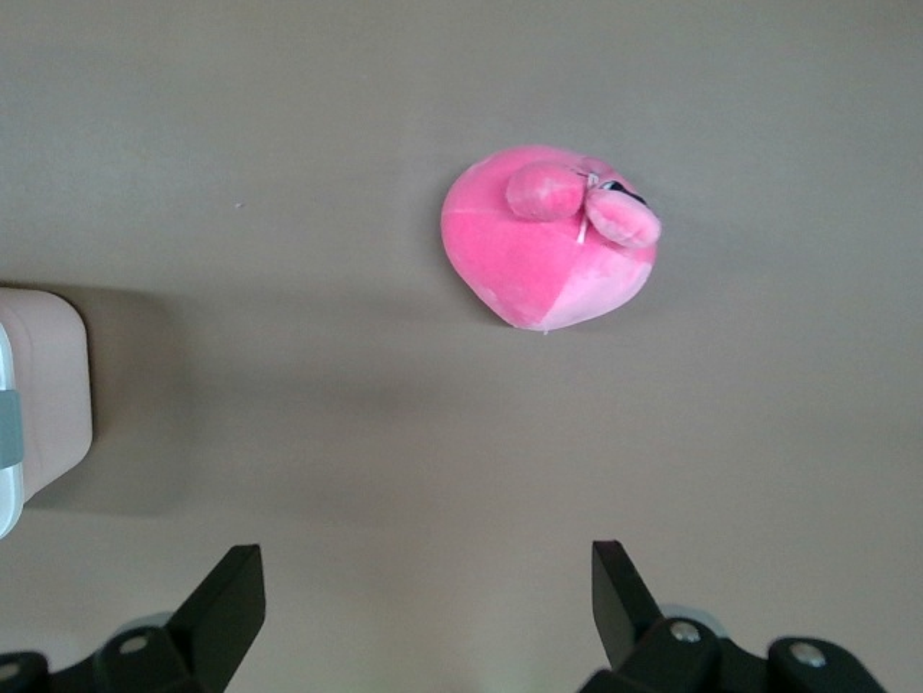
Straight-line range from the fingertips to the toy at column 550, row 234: 298 millimetres.
